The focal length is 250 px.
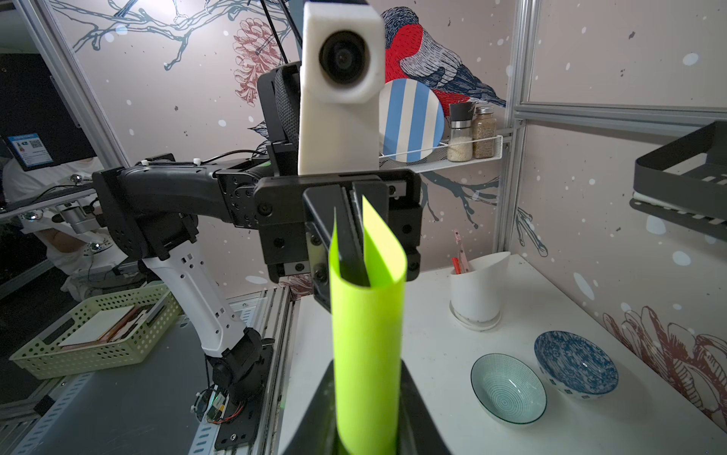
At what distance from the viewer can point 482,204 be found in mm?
821

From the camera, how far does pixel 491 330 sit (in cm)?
59.2

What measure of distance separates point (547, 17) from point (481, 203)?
1.470 feet

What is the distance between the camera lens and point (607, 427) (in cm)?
41.1

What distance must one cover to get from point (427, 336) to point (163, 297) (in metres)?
0.730

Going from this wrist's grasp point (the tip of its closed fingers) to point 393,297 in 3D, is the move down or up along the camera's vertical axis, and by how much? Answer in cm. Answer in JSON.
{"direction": "up", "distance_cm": 3.7}

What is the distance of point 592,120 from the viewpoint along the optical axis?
19.69 inches

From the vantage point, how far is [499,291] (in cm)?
55.8

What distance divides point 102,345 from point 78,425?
14.8 centimetres

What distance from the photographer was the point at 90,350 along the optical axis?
61.8cm

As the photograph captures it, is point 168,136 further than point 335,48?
Yes

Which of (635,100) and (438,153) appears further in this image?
(438,153)

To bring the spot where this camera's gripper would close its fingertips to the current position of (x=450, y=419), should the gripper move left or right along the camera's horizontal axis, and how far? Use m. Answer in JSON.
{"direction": "right", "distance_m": 0.149}

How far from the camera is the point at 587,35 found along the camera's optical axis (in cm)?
51.0

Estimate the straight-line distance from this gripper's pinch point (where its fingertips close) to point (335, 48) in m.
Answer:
0.123

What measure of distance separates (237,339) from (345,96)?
50.3cm

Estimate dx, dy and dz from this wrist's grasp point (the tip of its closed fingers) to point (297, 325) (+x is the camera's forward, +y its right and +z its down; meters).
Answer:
(0.589, -0.180, 0.201)

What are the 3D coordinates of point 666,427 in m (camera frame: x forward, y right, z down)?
(0.401, 0.476, 0.297)

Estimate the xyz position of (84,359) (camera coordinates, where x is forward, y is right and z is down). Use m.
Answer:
(0.627, -0.691, 0.309)

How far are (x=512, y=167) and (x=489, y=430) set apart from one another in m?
0.627

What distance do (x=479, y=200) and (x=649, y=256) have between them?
1.299 ft

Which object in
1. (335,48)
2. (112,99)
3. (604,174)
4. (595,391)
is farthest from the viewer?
(112,99)

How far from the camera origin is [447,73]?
2.172ft

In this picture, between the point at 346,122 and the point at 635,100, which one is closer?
the point at 346,122

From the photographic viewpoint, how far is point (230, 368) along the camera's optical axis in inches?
18.37

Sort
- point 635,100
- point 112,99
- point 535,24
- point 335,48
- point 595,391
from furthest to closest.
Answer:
point 535,24 > point 112,99 > point 635,100 > point 595,391 > point 335,48

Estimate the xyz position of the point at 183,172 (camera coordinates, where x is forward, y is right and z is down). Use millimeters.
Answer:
(284, -202, -55)
